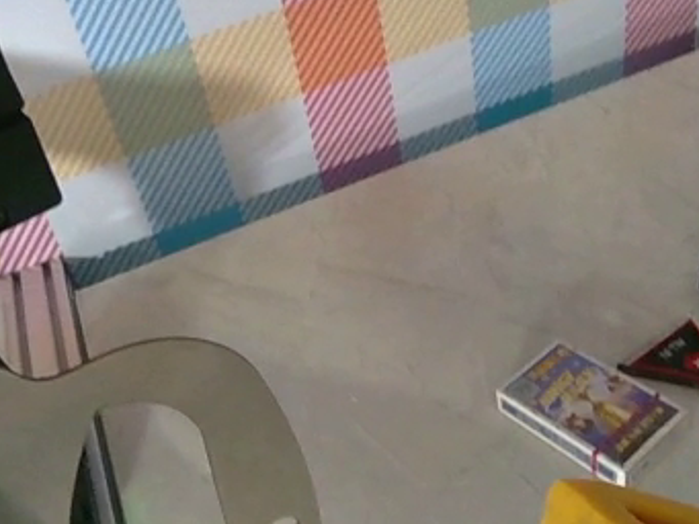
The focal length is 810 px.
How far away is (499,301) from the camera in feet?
1.979

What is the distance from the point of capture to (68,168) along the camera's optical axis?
68.9 cm

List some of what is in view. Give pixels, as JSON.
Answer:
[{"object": "keyring", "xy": [206, 471]}]

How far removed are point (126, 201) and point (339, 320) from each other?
25.2 centimetres

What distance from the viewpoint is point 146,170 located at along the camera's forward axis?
2.372 ft

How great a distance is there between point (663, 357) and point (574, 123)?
0.995ft

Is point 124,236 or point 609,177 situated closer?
point 609,177

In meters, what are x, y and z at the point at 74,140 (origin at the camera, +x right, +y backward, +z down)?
(-0.240, -0.678, -0.107)

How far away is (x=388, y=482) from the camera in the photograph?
497 mm

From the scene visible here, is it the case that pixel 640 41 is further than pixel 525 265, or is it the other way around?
pixel 640 41

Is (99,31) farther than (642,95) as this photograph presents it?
No

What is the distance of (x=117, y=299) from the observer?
677mm

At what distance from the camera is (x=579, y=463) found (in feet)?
1.599

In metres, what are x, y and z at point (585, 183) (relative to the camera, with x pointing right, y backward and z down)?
(0.192, -0.695, -0.066)

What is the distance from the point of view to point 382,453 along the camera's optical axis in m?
0.514

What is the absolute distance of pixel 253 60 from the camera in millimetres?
706

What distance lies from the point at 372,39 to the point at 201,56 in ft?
0.533

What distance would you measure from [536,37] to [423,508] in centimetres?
52.1
